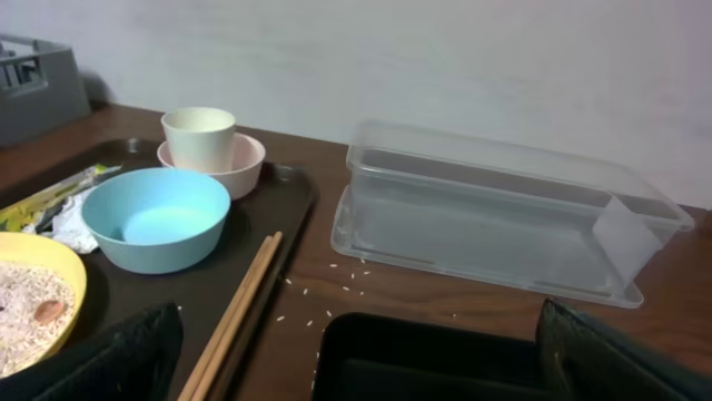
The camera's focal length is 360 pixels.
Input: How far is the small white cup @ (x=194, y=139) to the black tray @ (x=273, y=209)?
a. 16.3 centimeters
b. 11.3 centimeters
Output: b.
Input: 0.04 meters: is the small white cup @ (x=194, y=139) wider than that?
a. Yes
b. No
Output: a.
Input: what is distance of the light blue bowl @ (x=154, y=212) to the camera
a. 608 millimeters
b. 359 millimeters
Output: b.
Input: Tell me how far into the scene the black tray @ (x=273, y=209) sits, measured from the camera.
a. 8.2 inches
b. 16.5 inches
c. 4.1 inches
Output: b.
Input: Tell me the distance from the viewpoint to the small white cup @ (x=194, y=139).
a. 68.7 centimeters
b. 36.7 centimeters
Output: b.
